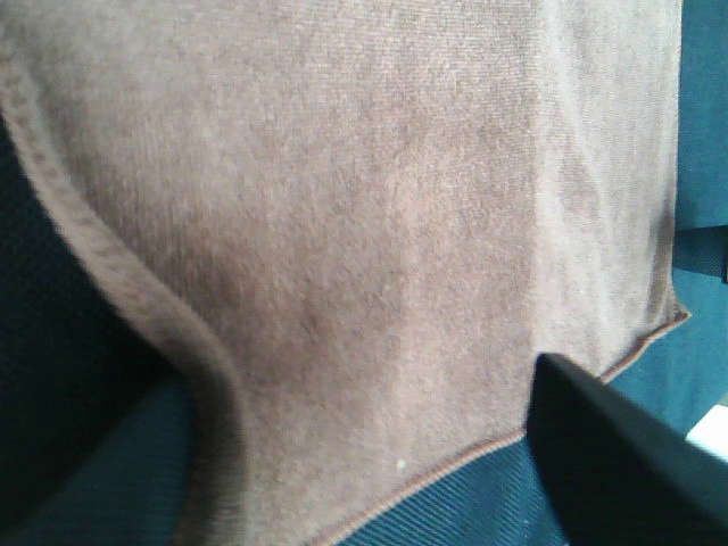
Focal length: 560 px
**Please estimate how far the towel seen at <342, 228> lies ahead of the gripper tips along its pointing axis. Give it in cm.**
2.3 cm

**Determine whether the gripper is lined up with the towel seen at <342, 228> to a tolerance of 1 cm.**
No

